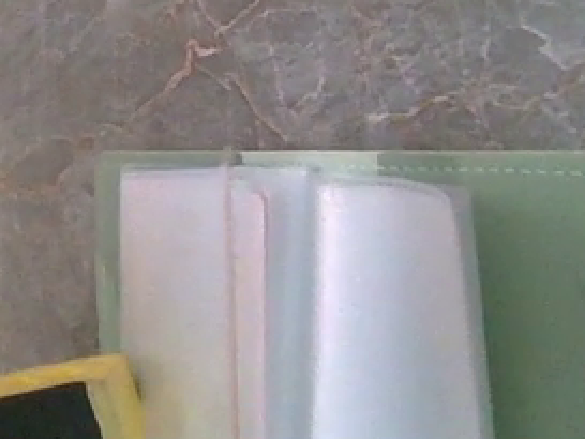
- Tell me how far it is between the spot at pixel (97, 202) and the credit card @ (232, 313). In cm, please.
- 8.7cm
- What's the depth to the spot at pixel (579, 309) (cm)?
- 13.9cm
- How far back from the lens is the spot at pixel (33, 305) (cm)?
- 28.4cm
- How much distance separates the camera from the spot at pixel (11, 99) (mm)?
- 297mm
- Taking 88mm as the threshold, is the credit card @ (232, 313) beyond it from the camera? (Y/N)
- Y
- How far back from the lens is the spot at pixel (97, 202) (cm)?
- 25.2cm
